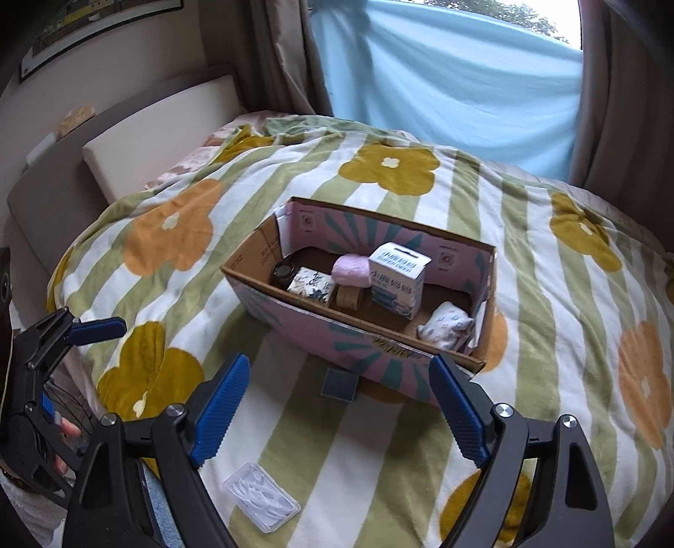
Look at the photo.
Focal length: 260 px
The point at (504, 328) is 1.7 cm above the bed.
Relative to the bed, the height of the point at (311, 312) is 10.1 cm.
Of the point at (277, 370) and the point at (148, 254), the point at (148, 254) is higher.
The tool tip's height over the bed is 19.3 cm.
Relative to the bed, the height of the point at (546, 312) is 2.4 cm.
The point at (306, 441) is 0.0 cm above the bed.
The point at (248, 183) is 4.1 cm above the bed.
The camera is 31.9 cm above the bed.
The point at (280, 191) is 2.7 cm above the bed.
